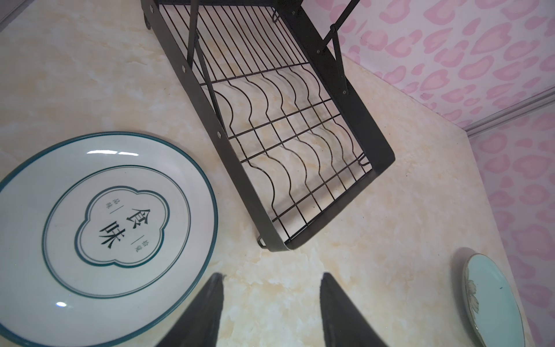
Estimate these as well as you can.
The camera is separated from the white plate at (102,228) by 0.207 m.
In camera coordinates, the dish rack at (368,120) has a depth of 0.371 m.
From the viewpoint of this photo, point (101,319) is 0.185 m away.
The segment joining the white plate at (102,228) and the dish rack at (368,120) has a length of 0.429 m.
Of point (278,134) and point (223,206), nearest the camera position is point (223,206).
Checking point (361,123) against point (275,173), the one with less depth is point (275,173).
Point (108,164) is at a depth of 0.225 m.
